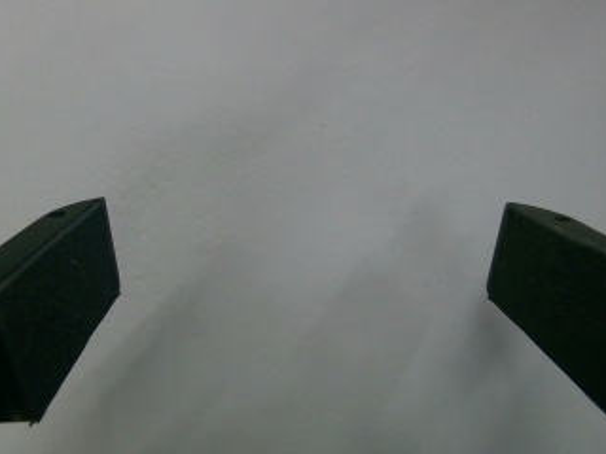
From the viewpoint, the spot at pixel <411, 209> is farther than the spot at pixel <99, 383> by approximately 0.02 m.
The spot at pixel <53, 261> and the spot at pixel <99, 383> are 0.06 m apart.
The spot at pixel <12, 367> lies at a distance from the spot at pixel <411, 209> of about 0.11 m.
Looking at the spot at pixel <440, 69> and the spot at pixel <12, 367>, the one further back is the spot at pixel <440, 69>.
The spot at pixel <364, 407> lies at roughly 0.11 m from the camera.
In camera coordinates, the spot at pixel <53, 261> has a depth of 0.07 m.
